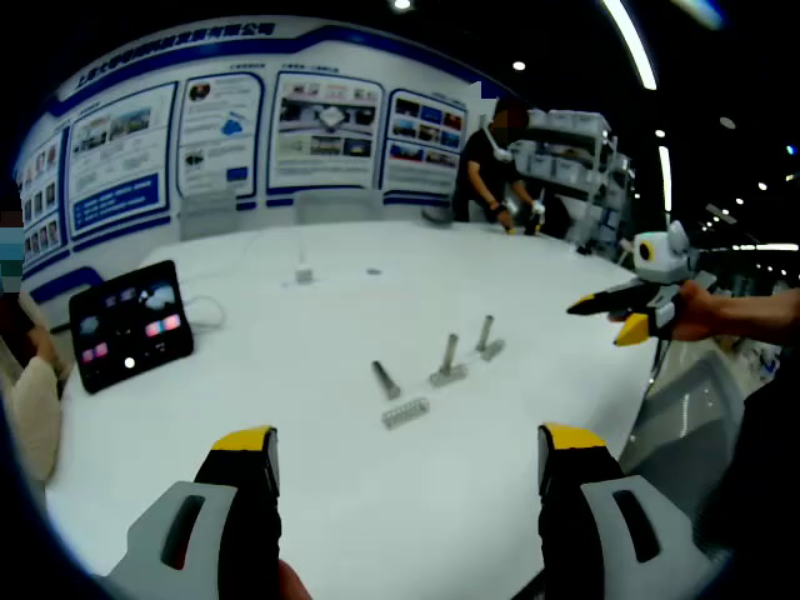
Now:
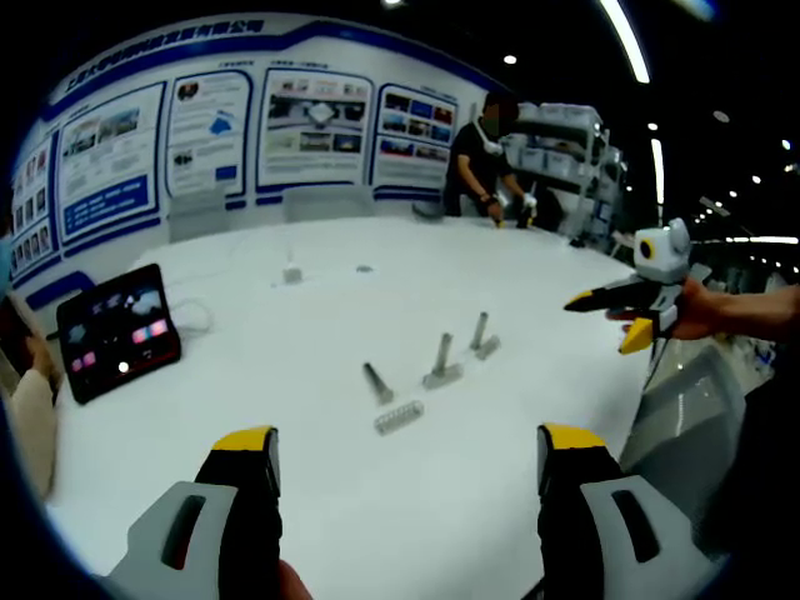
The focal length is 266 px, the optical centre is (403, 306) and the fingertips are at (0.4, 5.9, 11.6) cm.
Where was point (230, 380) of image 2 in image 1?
[240, 375]
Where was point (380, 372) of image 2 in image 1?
[388, 369]
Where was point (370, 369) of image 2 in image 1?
[378, 366]
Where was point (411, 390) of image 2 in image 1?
[418, 387]
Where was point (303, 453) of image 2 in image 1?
[308, 448]
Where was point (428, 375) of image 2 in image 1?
[434, 374]
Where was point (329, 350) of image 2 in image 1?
[338, 349]
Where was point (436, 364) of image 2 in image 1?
[443, 363]
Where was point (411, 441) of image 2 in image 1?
[416, 439]
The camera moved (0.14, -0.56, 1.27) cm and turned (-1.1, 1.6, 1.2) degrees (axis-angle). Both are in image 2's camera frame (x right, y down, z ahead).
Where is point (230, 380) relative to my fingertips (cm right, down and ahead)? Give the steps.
Same point in image 1: (240, 375)
Lens distortion: too large to triangulate
Depth ≈ 26.4 cm
Right of the camera ≈ -21.1 cm
Down from the camera ≈ 9.0 cm
From the fingertips = (right, down, depth) - fingertips = (-21.1, 9.0, 26.4) - (0.4, 5.9, 11.6) = (-21.5, 3.1, 14.8) cm
Would closing now pinch that exact spot? no
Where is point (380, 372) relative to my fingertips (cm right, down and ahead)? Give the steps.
Same point in image 1: (388, 369)
Lens distortion: small
Without the rotation = (388, 369) rotated by (1.1, -1.6, -1.2) degrees = (382, 364)
Shift in y = 364 - 372 = -8 px, too small to triangulate
Depth ≈ 31.9 cm
Right of the camera ≈ -2.9 cm
Down from the camera ≈ 8.1 cm
From the fingertips = (right, down, depth) - fingertips = (-2.9, 8.1, 31.9) - (0.4, 5.9, 11.6) = (-3.3, 2.2, 20.3) cm
Would closing now pinch that exact spot? no
